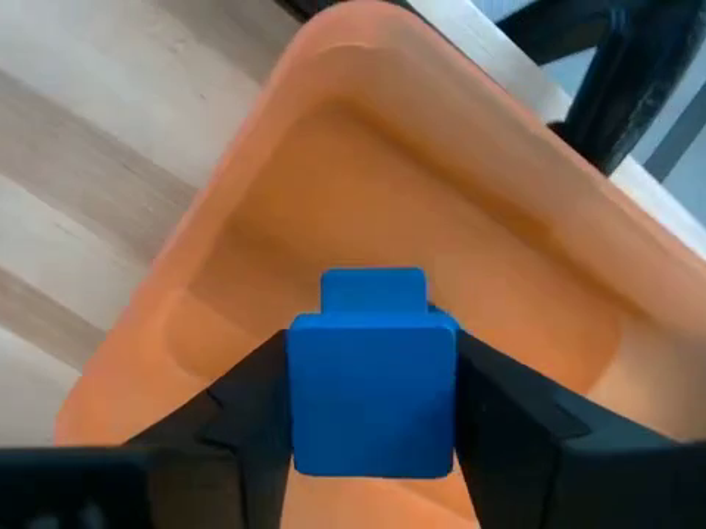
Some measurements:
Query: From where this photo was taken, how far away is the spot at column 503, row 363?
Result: 3.4 inches
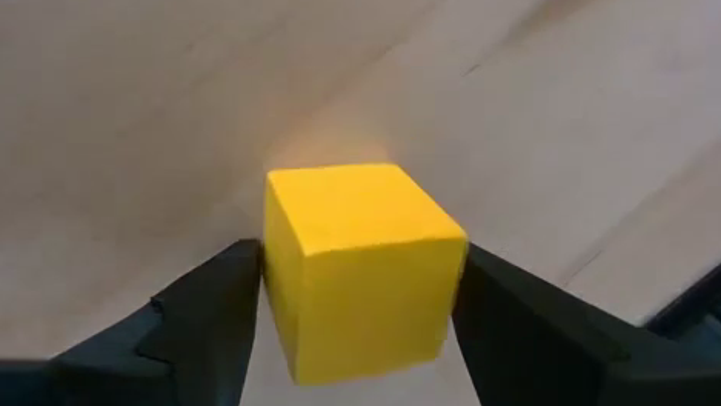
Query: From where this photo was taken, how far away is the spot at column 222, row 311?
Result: 2.9 inches
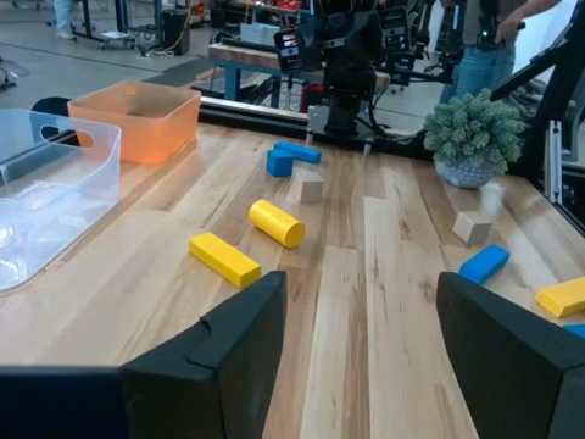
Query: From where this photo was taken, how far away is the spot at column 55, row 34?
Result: 225.0 inches
